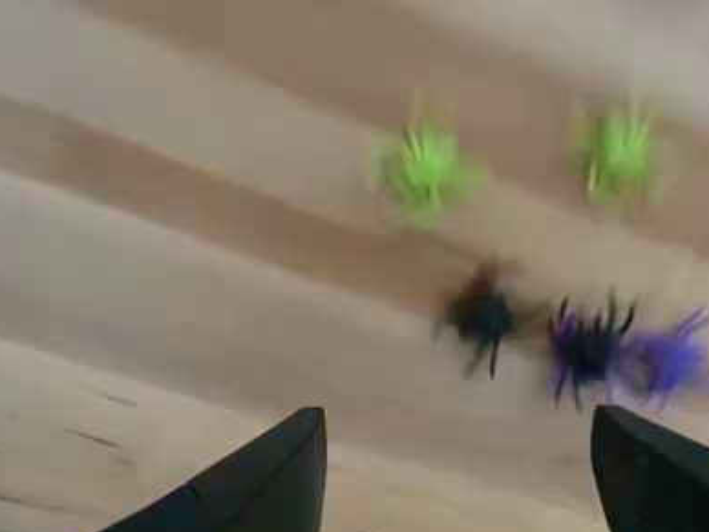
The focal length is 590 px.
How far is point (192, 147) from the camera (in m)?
0.156
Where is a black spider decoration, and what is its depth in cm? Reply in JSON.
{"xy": [585, 339], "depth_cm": 17.7}
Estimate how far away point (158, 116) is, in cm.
15.3
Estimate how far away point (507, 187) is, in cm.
16.6
